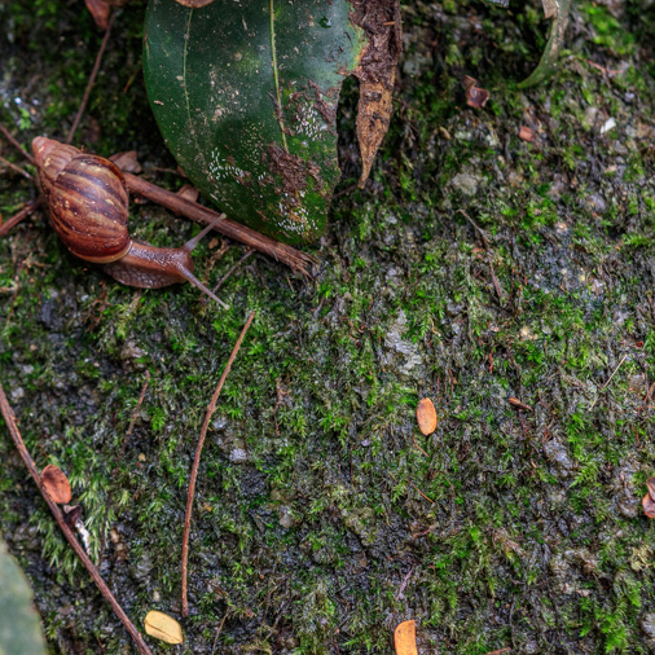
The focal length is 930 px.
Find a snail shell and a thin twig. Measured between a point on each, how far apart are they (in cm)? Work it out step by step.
Snail shell: at (84, 201), depth: about 22.9 cm
Thin twig: at (197, 471), depth: about 22.3 cm
Difference in the image plane: about 7.0 cm
Depth difference = 22.9 - 22.3 = 0.6 cm
Straight-line distance = sqrt(difference in the image plane^2 + depth difference^2) = sqrt(7.0^2 + 0.6^2) = 7.0 cm
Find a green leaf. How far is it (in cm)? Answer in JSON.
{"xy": [271, 79], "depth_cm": 22.2}
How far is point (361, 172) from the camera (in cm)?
23.8
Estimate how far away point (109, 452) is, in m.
0.23
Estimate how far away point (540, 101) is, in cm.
24.3
